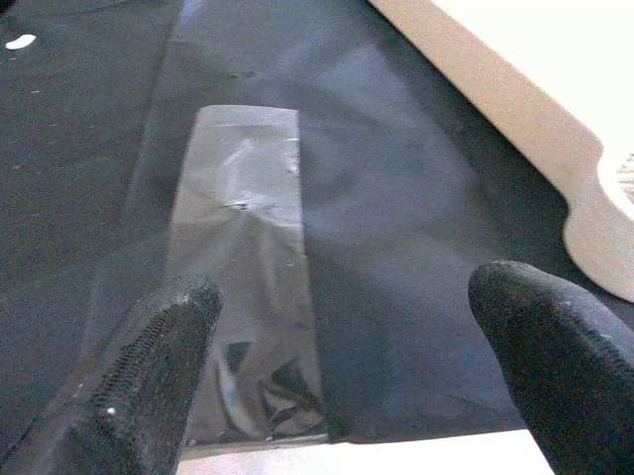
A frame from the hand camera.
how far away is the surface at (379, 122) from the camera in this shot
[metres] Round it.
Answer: Around 0.22 metres
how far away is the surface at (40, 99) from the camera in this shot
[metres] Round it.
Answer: Around 0.24 metres
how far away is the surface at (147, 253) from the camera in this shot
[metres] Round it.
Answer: Around 0.17 metres
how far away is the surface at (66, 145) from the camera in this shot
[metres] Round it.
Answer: Around 0.22 metres
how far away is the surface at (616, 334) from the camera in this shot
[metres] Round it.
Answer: Around 0.06 metres
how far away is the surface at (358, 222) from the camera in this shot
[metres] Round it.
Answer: Around 0.18 metres
